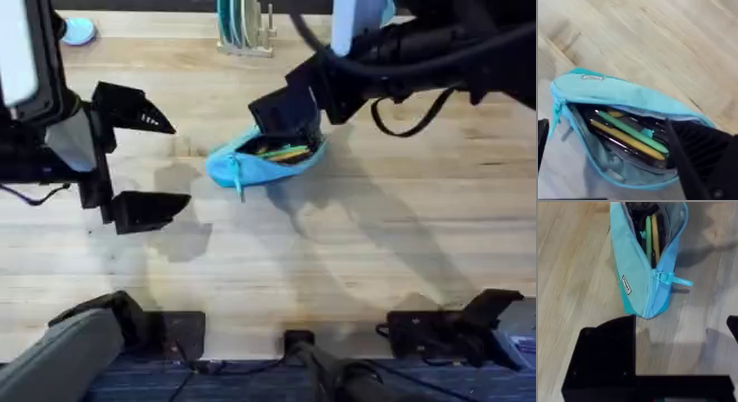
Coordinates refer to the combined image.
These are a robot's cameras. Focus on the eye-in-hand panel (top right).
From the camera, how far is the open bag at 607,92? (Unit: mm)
332 mm.
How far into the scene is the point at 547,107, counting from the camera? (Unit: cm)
40.9 cm.
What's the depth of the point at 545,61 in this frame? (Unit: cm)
42.3 cm.
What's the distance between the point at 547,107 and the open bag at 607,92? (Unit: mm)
134 mm.
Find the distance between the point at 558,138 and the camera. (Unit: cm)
39.9 cm.
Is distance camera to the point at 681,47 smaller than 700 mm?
Yes.
